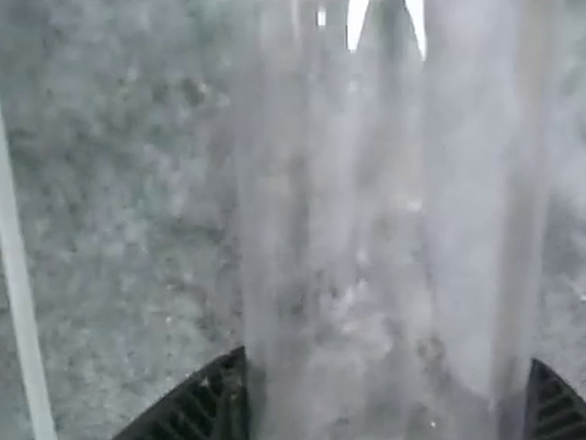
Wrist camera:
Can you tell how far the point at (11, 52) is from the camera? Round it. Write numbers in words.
twelve centimetres
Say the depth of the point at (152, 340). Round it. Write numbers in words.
thirteen centimetres
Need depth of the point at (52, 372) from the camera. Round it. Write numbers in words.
thirteen centimetres
